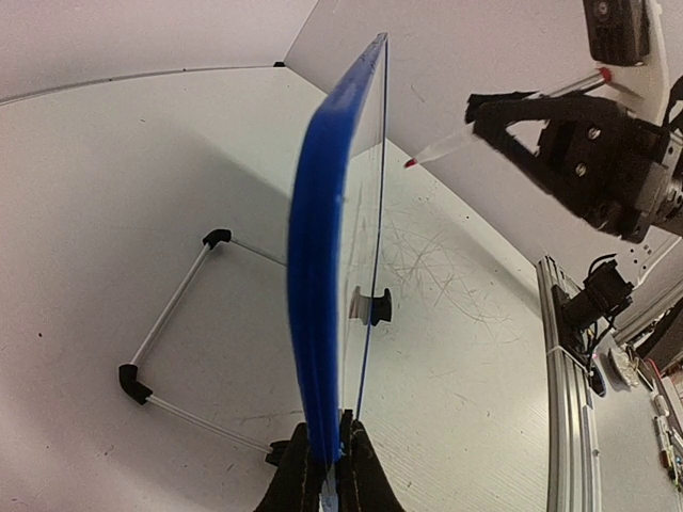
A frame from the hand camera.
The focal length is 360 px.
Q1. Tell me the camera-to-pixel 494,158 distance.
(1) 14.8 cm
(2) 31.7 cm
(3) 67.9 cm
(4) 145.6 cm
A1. (3)

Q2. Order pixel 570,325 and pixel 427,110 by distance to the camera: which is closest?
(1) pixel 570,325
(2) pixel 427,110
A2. (1)

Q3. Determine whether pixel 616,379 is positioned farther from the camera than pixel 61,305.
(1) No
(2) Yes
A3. (2)

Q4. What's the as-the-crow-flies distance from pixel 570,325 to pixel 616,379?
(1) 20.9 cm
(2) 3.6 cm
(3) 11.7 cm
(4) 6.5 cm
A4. (1)

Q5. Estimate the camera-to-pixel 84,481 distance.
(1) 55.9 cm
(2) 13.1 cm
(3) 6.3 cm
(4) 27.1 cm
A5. (2)

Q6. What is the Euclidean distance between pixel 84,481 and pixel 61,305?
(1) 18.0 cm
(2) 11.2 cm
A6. (2)

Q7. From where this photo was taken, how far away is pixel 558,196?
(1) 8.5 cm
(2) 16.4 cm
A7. (2)

